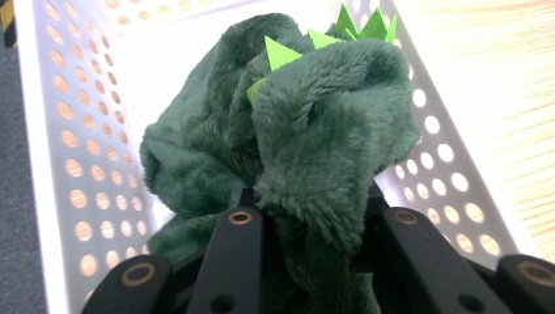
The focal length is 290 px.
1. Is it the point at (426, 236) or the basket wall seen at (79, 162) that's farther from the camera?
The basket wall seen at (79, 162)
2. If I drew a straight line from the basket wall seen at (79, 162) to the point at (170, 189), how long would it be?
4.4 centimetres
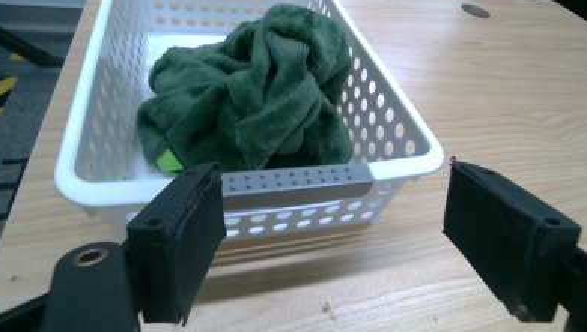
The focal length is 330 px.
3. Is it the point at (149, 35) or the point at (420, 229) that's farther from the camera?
The point at (149, 35)
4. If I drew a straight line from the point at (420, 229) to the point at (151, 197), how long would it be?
17.5 centimetres
